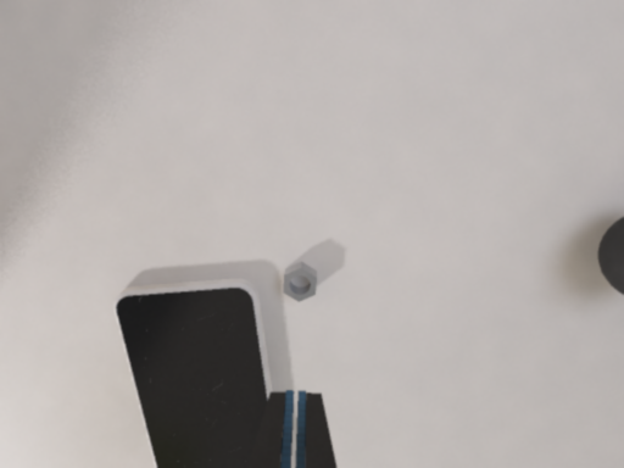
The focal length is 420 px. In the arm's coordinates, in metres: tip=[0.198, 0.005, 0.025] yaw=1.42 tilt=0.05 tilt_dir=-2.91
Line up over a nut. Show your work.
Nut: at (296, 290)
Where the gripper would land: (304, 272)
Offset right in the picture ≈ -0.004 m
Offset up in the picture ≈ -0.009 m
Picture right, in the arm's axes = (cos(yaw), sin(yaw)) = (cos(1.42), sin(1.42)) = (0.150, 0.989)
Picture up, in the arm's axes = (-sin(yaw), cos(yaw)) = (-0.989, 0.150)
Move = offset right · picture right + offset up · picture up = -0.004 · (0.150, 0.989) + (-0.009) · (-0.989, 0.150) = (0.008, -0.005) m
Target = tip + move = (0.198, 0.005) + (0.008, -0.005) = (0.206, 0.000) m
Distance to move = √(0.008² + (-0.005)²) = 0.009 m
Lined up to begin with (within 0.02 m)? 0.009 < 0.02, so yes
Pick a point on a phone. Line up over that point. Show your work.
Phone: at (196, 369)
Where the gripper would land: (304, 272)
Offset right in the picture ≈ -0.055 m
Offset up in the picture ≈ -0.055 m
Picture right, in the arm's axes = (cos(yaw), sin(yaw)) = (cos(1.42), sin(1.42)) = (0.150, 0.989)
Picture up, in the arm's axes = (-sin(yaw), cos(yaw)) = (-0.989, 0.150)
Move = offset right · picture right + offset up · picture up = -0.055 · (0.150, 0.989) + (-0.055) · (-0.989, 0.150) = (0.046, -0.063) m
Target = tip + move = (0.198, 0.005) + (0.046, -0.063) = (0.244, -0.058) m
Distance to move = √(0.046² + (-0.063)²) = 0.078 m
Lined up to begin with (within 0.02 m)? 0.078 ≥ 0.02, so no
